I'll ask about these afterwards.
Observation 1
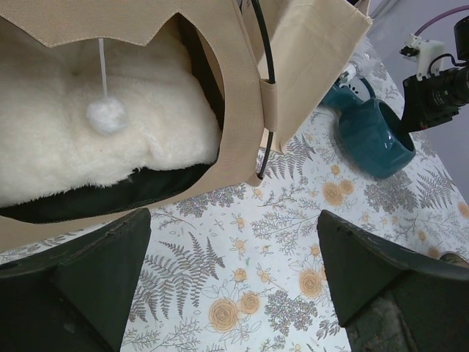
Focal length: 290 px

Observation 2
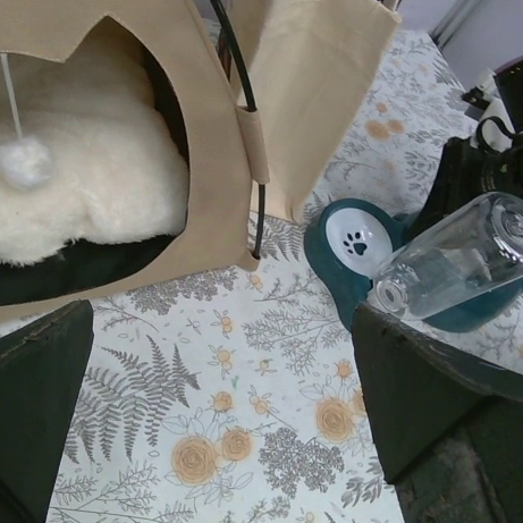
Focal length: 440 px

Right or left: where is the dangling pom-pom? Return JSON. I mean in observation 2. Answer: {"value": "left"}
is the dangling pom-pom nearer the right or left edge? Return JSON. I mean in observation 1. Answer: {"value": "left"}
